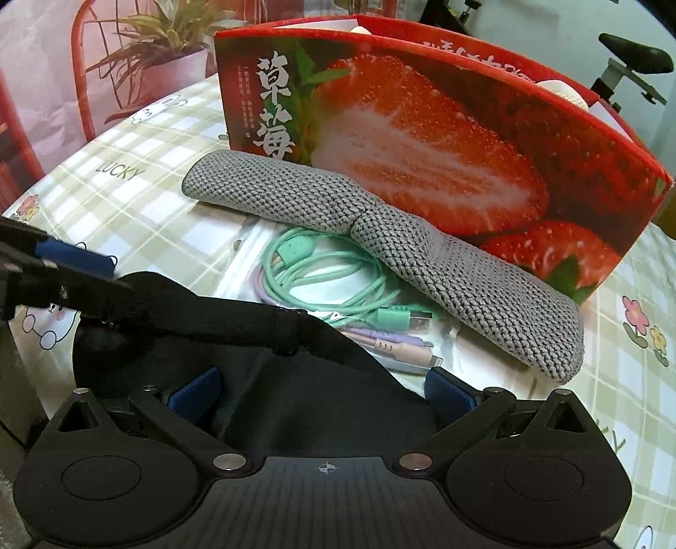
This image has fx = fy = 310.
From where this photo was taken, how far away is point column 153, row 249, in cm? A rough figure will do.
About 21 cm from the camera.
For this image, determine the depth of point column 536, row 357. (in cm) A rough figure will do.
It's about 13 cm away.
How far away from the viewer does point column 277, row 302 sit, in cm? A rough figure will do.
Estimated at 17 cm.
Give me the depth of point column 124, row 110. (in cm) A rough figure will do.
Roughly 44 cm.
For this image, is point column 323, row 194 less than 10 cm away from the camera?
nope
